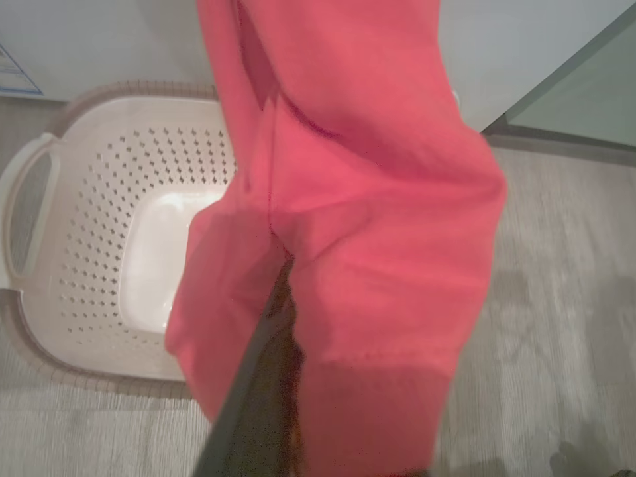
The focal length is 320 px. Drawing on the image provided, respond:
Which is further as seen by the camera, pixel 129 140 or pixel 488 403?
pixel 488 403

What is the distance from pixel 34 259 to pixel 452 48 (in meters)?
0.397

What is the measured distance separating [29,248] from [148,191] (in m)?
0.138

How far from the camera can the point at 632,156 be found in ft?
2.008

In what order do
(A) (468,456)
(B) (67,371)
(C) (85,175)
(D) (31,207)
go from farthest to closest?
1. (A) (468,456)
2. (C) (85,175)
3. (D) (31,207)
4. (B) (67,371)

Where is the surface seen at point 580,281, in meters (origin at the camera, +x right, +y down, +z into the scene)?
(0.423, 0.068, 0.502)

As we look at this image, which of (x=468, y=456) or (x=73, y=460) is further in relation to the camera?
(x=468, y=456)

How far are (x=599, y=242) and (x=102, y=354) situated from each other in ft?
2.360

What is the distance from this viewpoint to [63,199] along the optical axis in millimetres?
271

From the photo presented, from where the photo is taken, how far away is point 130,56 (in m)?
0.322

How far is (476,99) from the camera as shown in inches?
14.78

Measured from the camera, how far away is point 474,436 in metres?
0.401

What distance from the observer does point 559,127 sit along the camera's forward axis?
442 millimetres

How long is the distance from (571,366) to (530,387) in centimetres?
8.2

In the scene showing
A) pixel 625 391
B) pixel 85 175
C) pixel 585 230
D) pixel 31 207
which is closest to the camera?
pixel 31 207

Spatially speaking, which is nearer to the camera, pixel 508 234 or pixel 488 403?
pixel 488 403

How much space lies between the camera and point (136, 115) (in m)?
0.293

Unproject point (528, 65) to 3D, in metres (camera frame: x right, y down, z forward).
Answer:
(0.212, -0.174, 0.322)

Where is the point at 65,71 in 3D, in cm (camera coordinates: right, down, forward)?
(-26.9, -17.8, 34.3)

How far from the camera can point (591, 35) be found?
284mm

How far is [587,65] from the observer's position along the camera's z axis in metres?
0.334

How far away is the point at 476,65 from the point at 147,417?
50.7 cm

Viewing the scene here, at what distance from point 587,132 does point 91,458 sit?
750mm
